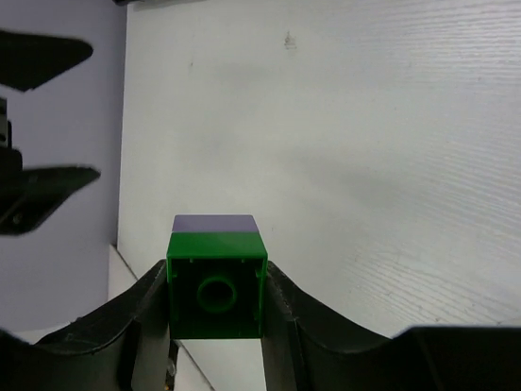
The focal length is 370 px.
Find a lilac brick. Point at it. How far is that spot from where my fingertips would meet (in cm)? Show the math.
Where the fingertips would meet: at (215, 266), depth ~ 14.9 cm
Lilac brick: at (186, 223), depth ~ 13.7 cm
Ahead = object depth - fingertip depth = 13.7 - 14.9 = -1.2 cm
Right of the fingertips ~ -1.1 cm
Down from the fingertips ~ -1.8 cm
Straight-line distance = sqrt(ahead**2 + right**2 + down**2) = sqrt((-1.2)**2 + (-1.1)**2 + (-1.8)**2) = 2.4 cm
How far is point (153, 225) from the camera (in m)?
0.658
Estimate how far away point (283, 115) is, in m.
0.353
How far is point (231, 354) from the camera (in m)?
0.463
